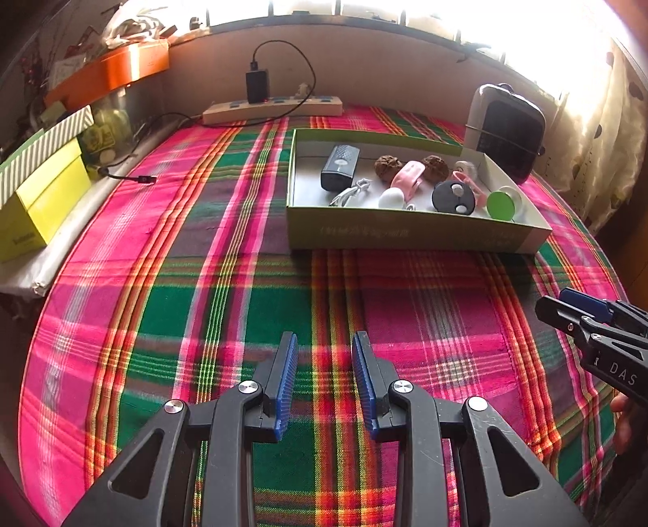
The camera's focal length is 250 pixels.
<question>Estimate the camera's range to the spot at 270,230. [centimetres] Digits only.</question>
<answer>18.1</answer>
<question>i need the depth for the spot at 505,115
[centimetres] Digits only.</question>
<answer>20.6</answer>
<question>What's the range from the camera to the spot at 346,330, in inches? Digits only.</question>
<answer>5.3</answer>
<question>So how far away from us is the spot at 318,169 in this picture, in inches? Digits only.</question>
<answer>9.4</answer>
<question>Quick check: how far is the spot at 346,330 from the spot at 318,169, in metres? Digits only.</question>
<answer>0.173</answer>
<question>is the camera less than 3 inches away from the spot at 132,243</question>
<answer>No</answer>
